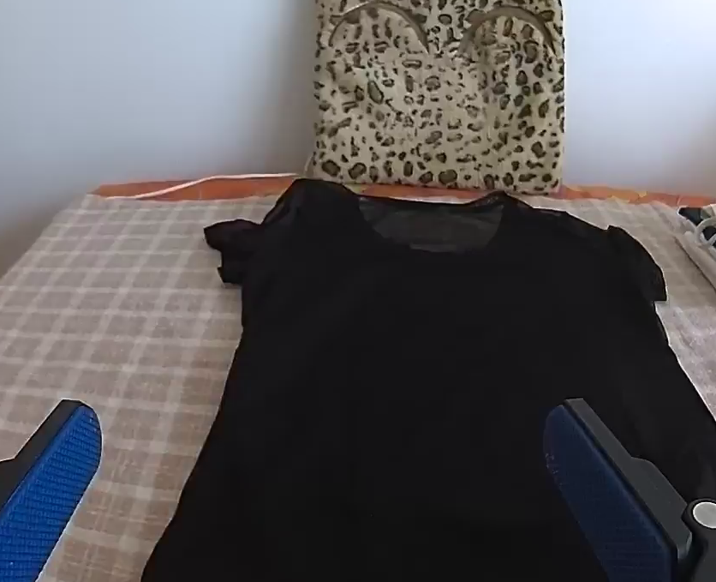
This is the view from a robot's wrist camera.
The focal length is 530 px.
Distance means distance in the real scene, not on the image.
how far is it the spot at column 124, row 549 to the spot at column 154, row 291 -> Around 28.3 centimeters.
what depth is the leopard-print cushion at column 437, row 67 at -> I'd say 68.0 centimeters.
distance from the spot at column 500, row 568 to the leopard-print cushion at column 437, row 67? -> Just about 62.6 centimeters.
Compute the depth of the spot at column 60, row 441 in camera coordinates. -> That's 8.5 centimeters.
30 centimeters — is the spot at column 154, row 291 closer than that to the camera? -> no
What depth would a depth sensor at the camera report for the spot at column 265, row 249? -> Estimated at 53.2 centimeters.
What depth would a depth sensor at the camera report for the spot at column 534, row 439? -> Close to 34.2 centimeters.
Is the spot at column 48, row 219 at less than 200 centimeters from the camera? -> yes
